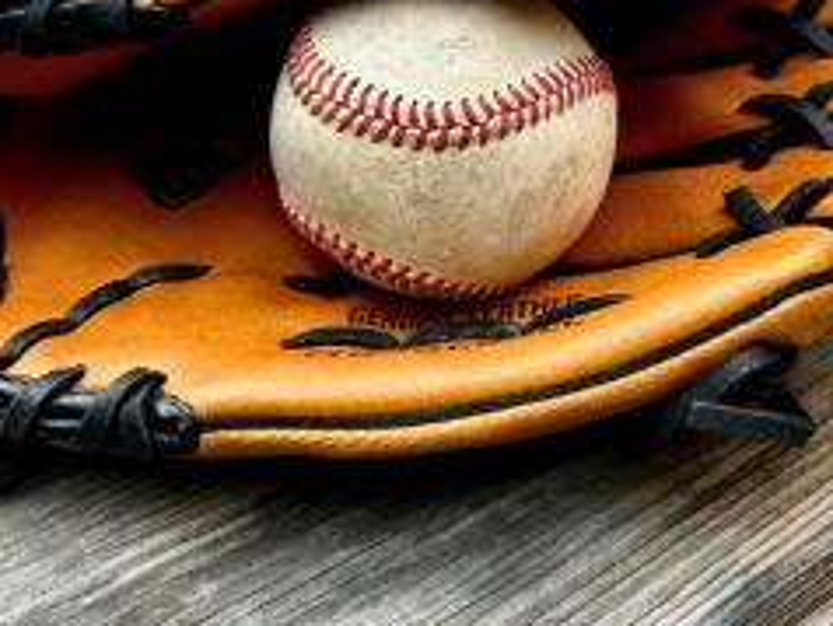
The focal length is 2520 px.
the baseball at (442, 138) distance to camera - 20.3 inches
